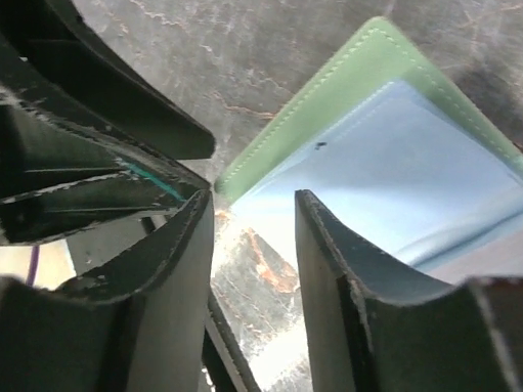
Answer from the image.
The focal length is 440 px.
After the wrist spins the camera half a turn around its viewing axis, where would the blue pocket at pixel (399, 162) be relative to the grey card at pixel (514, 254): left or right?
right
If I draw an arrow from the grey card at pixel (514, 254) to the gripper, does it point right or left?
left
